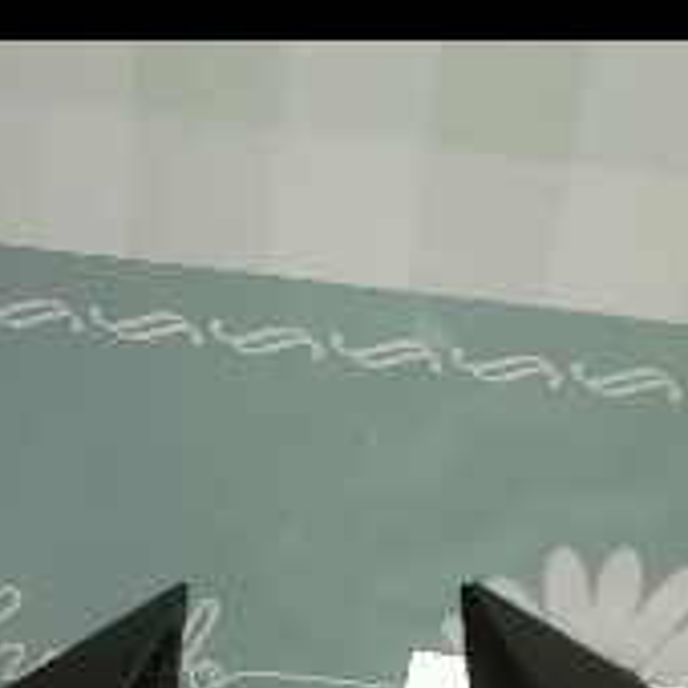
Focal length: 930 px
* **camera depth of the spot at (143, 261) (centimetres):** 27
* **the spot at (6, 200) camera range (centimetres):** 26
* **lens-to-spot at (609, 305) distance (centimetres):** 27
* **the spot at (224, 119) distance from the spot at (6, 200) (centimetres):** 7
